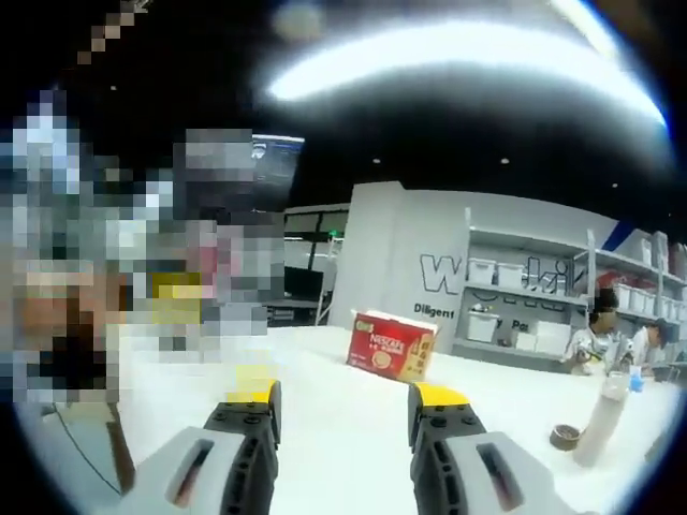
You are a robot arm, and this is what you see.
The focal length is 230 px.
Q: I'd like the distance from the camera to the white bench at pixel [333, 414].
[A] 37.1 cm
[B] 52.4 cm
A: [A]
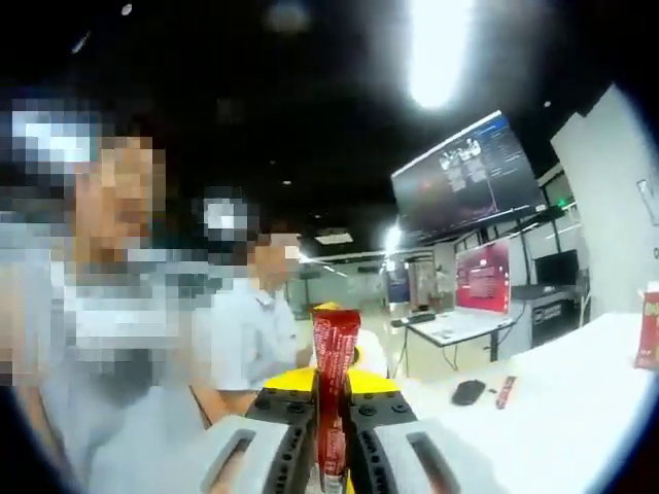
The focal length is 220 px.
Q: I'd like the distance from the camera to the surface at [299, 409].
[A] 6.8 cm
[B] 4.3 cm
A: [A]
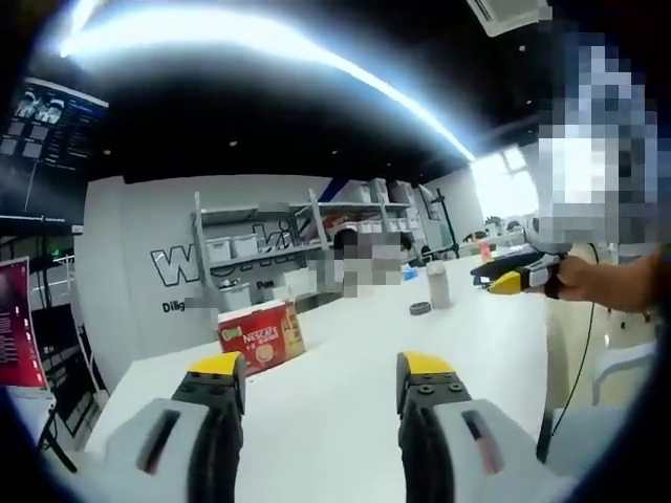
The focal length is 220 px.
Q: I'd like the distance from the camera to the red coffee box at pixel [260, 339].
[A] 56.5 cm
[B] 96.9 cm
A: [A]
